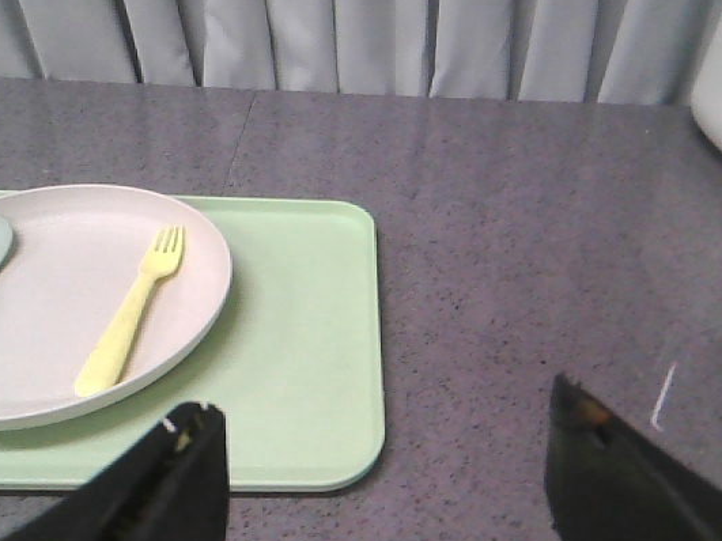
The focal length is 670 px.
- The spot at pixel (681,458) is it farther from camera than the spot at pixel (616,91)? Write 1 for yes and 0 for no.
- 0
- Determine whether the spot at pixel (188,220) or the spot at pixel (713,143) is closer to the camera. Reply in plain English.
- Should be the spot at pixel (188,220).
- Does the camera see the spot at pixel (524,80) from a shorter distance than the spot at pixel (279,470)? Write 1 for yes and 0 for no.
- 0
- At what distance from the camera does the spot at pixel (632,4) appear? In centimetres, please. Reply in plain English.
- Close to 67.2 cm.
